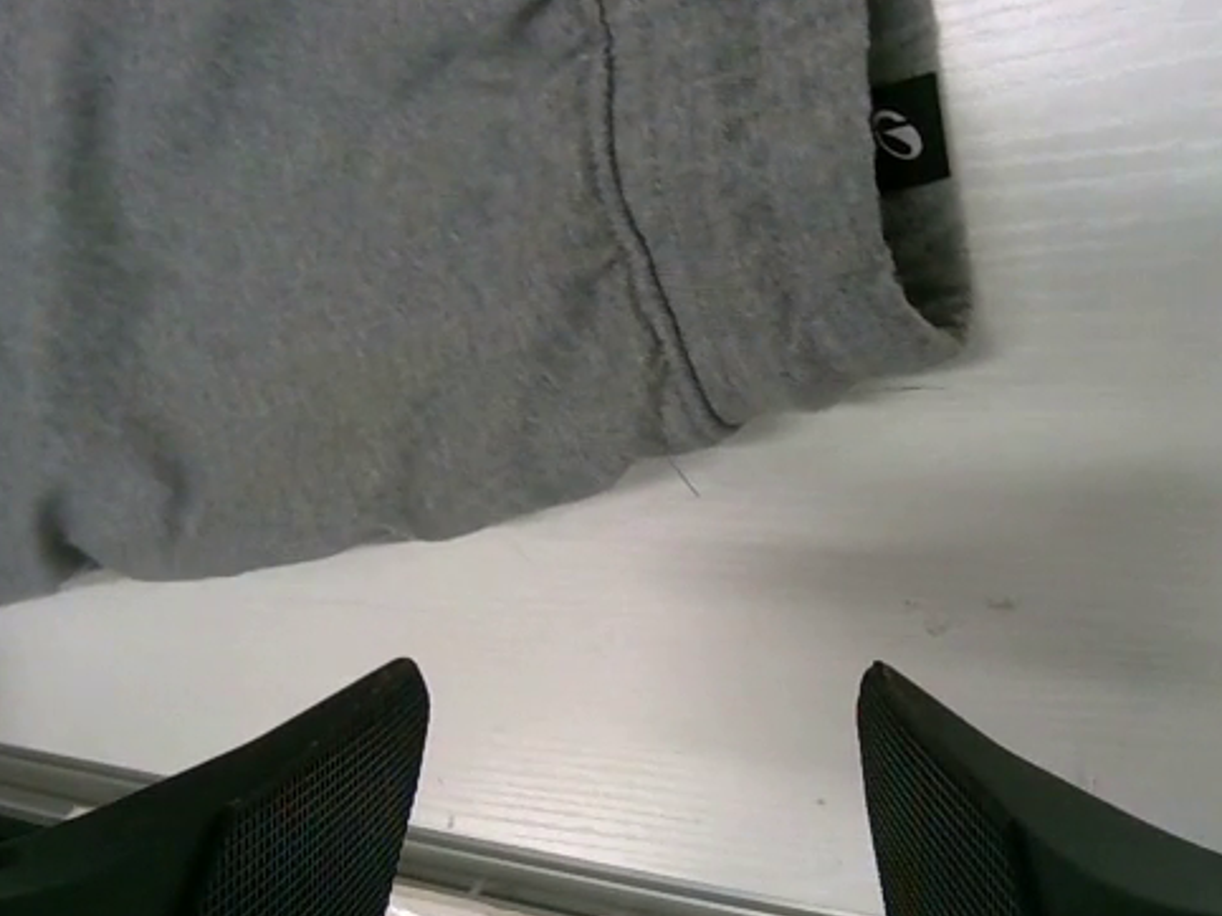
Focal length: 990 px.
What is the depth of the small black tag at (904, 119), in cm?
15.9
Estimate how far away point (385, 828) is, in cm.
13.0
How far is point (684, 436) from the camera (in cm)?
19.1
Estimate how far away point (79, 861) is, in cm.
7.5
